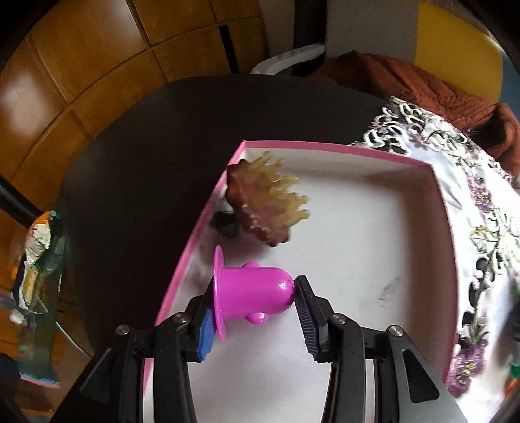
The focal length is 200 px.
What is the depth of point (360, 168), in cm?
15.9
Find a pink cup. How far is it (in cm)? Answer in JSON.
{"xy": [252, 294], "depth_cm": 10.3}
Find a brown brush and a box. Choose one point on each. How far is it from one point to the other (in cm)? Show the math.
Brown brush: pixel (260, 204), depth ≈ 11.6 cm
Box: pixel (373, 247), depth ≈ 13.3 cm
Difference across the image ≈ 9.1 cm
Depth difference = 13.3 − 11.6 = 1.7 cm
Distance = √(difference across the image² + depth difference²) = √(9.1² + 1.7²) = 9.3 cm
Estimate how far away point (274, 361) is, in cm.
10.9
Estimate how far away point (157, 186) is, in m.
0.220
